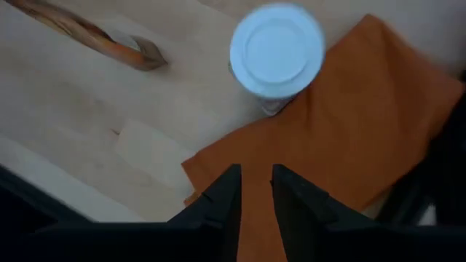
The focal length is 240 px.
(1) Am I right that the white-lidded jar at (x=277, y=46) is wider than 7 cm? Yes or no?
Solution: No
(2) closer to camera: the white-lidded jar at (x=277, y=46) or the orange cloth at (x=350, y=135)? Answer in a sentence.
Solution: When the white-lidded jar at (x=277, y=46) and the orange cloth at (x=350, y=135) are compared by distance to the camera, the closer is the white-lidded jar.
